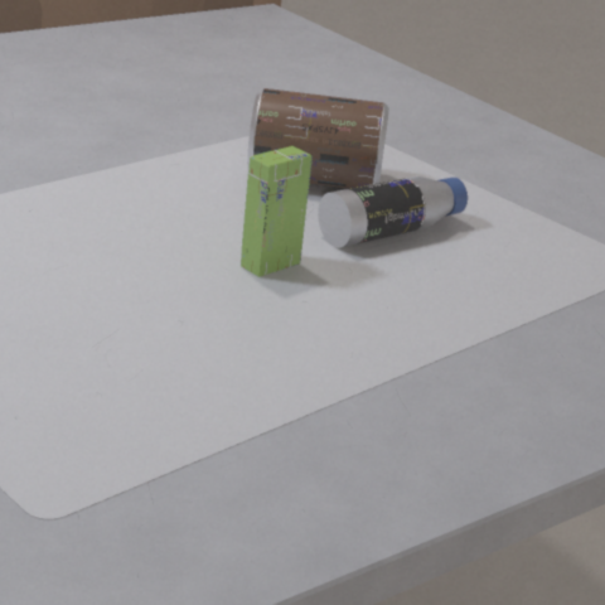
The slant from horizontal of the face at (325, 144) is 74 degrees.
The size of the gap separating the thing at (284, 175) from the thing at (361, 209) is 4 cm.
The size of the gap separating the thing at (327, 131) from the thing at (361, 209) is 3 cm.
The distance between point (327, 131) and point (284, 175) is 15 cm.
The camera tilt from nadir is 62 degrees.
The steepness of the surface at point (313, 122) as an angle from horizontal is 48 degrees.
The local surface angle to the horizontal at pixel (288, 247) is 90 degrees.
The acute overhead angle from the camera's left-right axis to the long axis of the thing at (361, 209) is 35 degrees.
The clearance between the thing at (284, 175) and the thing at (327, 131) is 11 cm.
